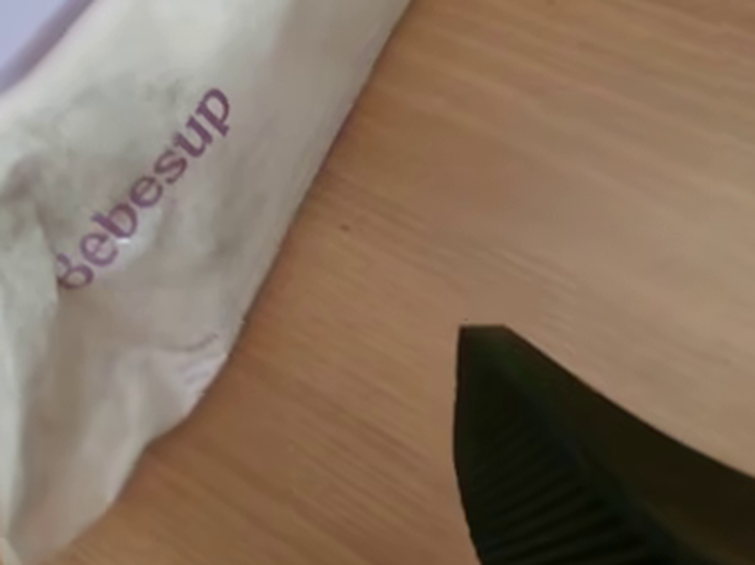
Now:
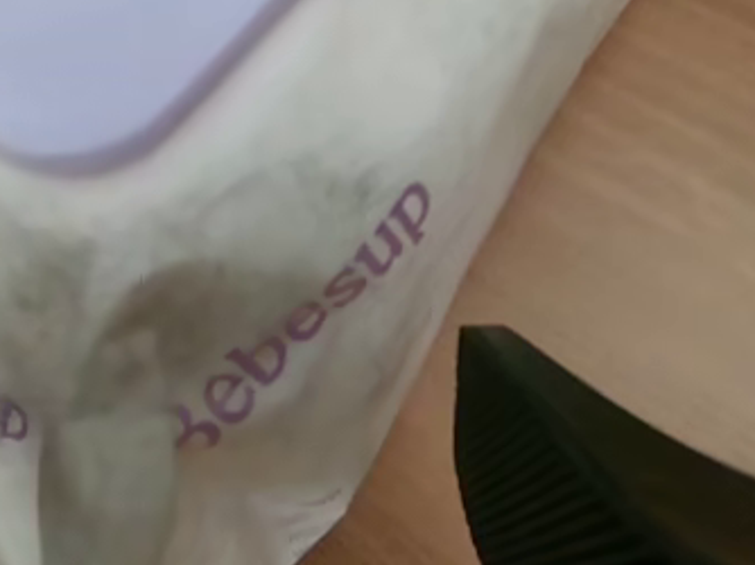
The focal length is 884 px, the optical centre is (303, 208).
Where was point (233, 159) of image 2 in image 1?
[74, 81]
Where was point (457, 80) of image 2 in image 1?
[236, 15]
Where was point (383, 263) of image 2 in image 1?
[197, 148]
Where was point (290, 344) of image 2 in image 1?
[138, 209]
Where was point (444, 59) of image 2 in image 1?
[224, 2]
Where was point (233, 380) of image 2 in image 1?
[101, 237]
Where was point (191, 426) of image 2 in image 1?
[70, 267]
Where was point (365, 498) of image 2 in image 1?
[251, 354]
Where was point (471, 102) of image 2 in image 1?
[251, 31]
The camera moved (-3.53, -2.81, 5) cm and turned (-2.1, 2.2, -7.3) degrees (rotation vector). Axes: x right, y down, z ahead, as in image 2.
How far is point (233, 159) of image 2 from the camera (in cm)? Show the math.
Same point in image 1: (74, 81)
Lens distortion: small
Without the rotation = (74, 81) rotated by (2.1, -2.2, 7.3) degrees = (56, 15)
Shift in x = 56 − 233 = -177 px
Pixels from centre = 56 − 303 = -247 px
Depth = (focal length × move right − pixels from centre × move ahead) ÷ shift = (884 × (-3.53) − (-247) × 5) ÷ (-177) = (-3120.52 − (-1235)) ÷ (-177) = -1885.52 ÷ (-177) = 10.7 cm
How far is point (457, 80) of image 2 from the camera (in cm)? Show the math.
Same point in image 1: (236, 15)
Lens distortion: small
Without the rotation = (236, 15) rotated by (2.1, -2.2, 7.3) degrees = (229, -29)
Shift in x = 229 − 457 = -228 px
Pixels from centre = 229 − 303 = -74 px
Depth = (focal length × move right − pixels from centre × move ahead) ÷ shift = (884 × (-3.53) − (-74) × 5) ÷ (-228) = (-3120.52 − (-370)) ÷ (-228) = -2750.52 ÷ (-228) = 12.1 cm
